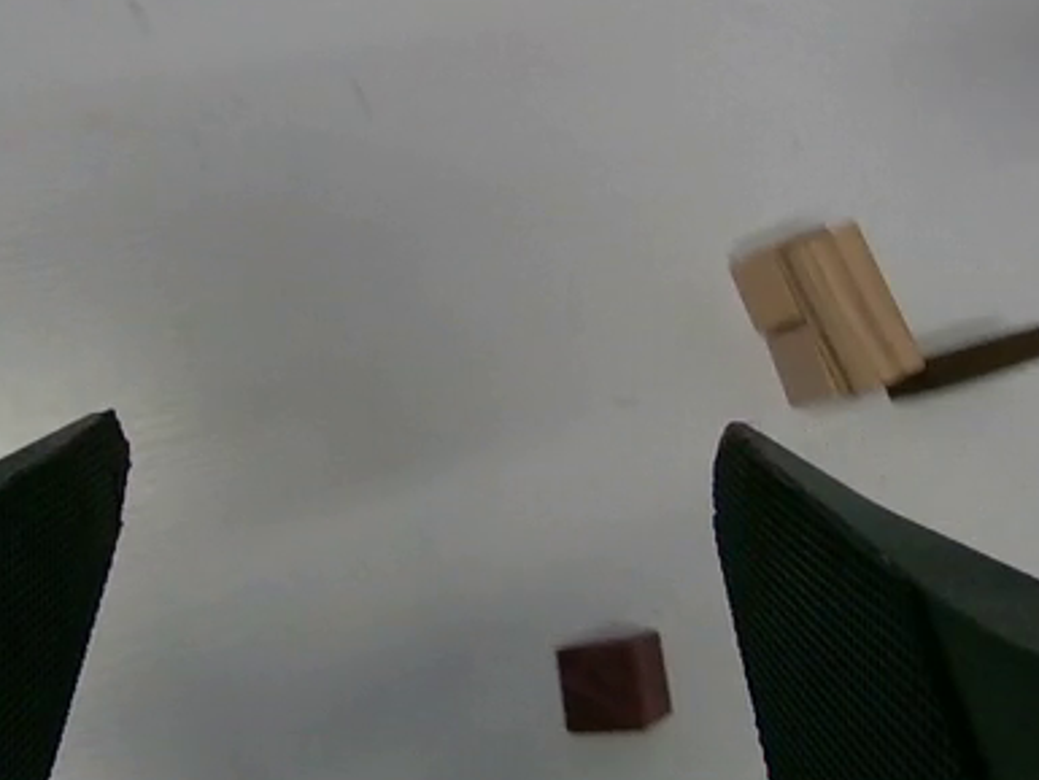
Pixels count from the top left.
Quick check: width of the cube at (611,673)? (in m) Round it. Answer: It measures about 0.04 metres.
Estimate the camera's range to the cube at (611,673). (in m) Round it. Answer: Roughly 0.37 metres from the viewpoint.
